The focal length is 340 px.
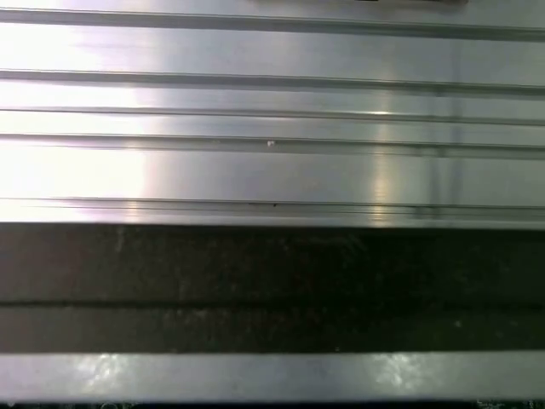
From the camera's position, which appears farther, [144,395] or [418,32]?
[418,32]

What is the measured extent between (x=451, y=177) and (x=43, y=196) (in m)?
0.265

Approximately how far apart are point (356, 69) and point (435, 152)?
0.249 feet

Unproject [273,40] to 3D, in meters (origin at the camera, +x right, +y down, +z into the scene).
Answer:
(0.001, -0.109, 0.217)

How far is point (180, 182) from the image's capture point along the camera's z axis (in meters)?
0.217

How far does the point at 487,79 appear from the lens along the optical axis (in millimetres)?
221

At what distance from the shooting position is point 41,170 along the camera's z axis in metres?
0.213

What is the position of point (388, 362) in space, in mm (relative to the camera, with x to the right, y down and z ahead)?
(12, 15, 33)

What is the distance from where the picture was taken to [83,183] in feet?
0.702

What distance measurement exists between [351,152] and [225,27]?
0.377 feet

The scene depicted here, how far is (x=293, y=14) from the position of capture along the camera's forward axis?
0.217 metres

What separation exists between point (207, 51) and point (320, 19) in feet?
0.251

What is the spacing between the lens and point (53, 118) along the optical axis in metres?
0.213

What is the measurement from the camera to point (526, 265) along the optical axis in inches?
1.42

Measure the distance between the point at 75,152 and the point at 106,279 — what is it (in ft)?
0.709

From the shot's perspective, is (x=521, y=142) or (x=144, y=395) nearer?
(x=144, y=395)

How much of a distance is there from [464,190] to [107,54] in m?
0.248

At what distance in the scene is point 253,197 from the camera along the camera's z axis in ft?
0.721

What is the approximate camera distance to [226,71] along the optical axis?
216 millimetres

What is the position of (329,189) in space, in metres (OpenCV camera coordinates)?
(0.038, -0.013, 0.223)
